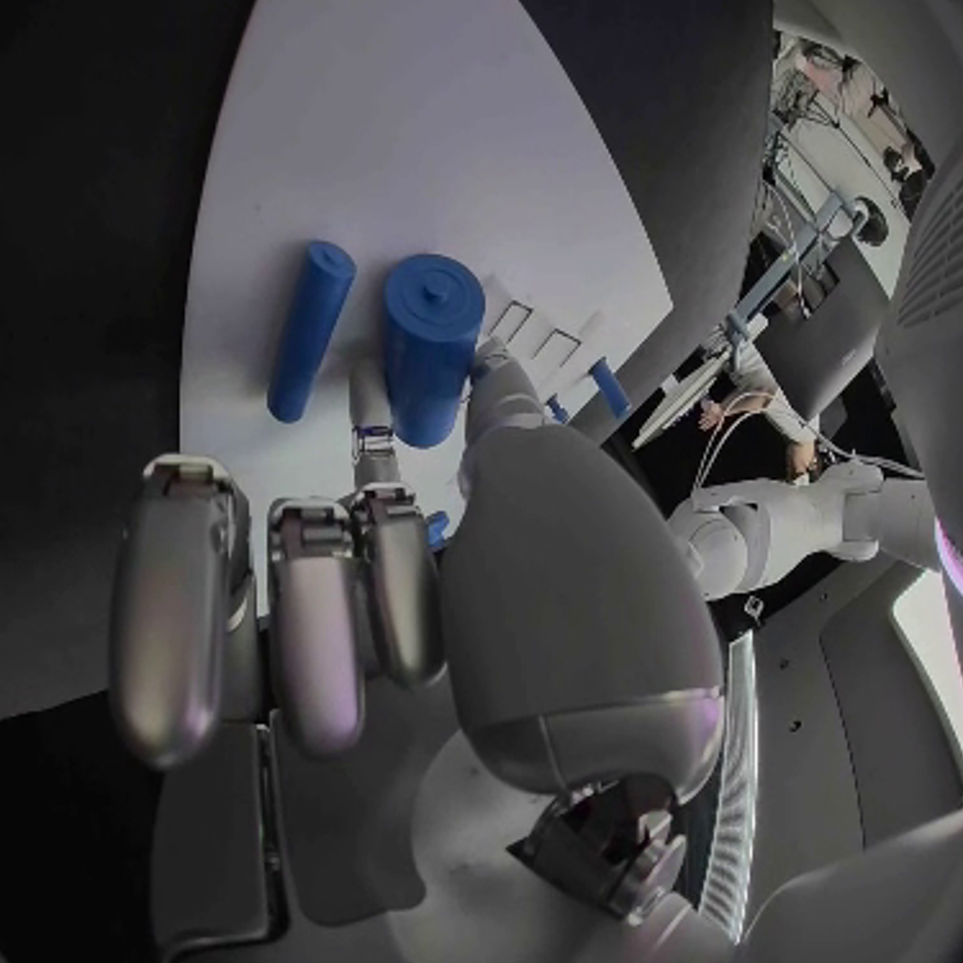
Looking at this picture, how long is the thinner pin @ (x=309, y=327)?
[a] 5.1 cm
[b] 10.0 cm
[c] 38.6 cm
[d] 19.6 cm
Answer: [a]
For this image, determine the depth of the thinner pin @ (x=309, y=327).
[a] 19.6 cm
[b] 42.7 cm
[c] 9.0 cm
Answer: [c]
